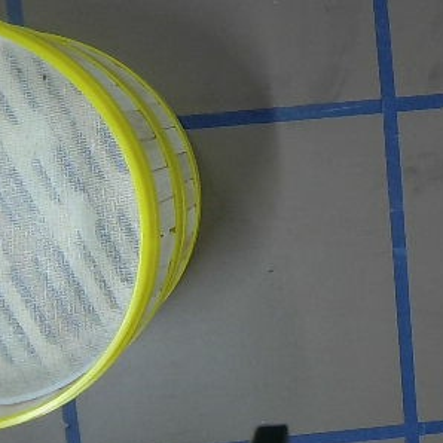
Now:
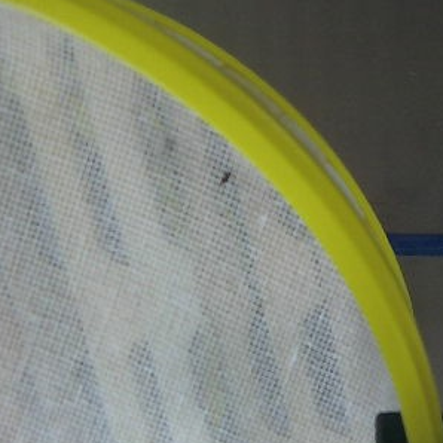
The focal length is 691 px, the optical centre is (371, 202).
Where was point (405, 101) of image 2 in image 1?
[274, 21]
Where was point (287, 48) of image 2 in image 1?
out of view
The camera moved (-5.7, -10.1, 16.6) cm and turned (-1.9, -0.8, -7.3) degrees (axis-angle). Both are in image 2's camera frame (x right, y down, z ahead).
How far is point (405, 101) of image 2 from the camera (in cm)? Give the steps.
In image 1: (274, 21)
Lens distortion: small
Without the rotation = (274, 21) rotated by (1.9, 0.8, 7.3) degrees = (308, -14)
Shift in y = -14 − 101 = -115 px
Pixels from centre = -14 − 202 = -216 px
Depth = (focal length × move down − pixels from centre × move ahead) ÷ shift = (691 × (-10.1) − (-216) × 16.6) ÷ (-115) = (-6979.1 − (-3585.6)) ÷ (-115) = -3393.5 ÷ (-115) = 29.5 cm
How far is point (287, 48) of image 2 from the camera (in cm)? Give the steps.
In image 1: out of view, so can't triangulate
Depth ≈ 29.0 cm
